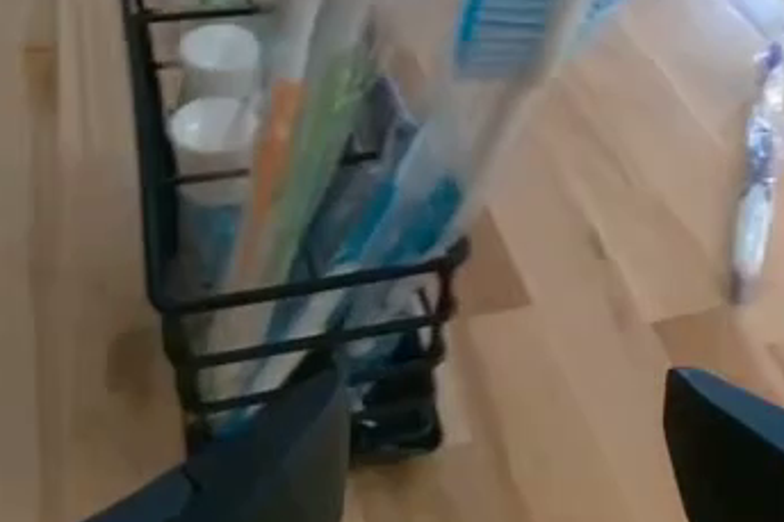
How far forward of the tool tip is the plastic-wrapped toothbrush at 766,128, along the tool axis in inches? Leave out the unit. 12
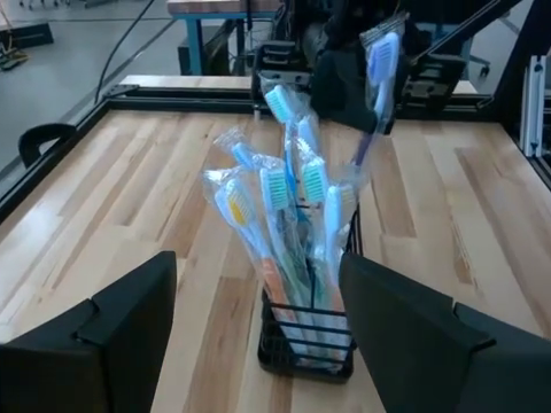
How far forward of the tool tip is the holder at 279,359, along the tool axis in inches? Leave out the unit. 6
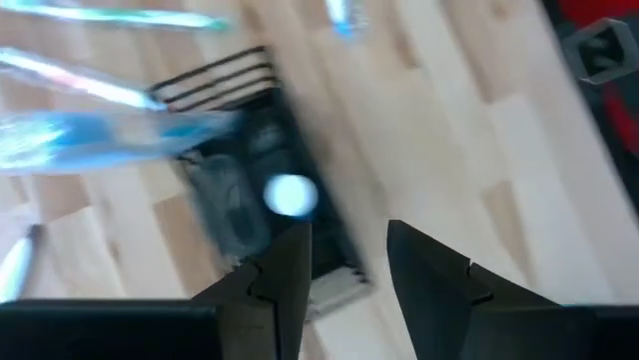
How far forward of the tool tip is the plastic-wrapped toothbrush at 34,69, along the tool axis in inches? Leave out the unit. 7
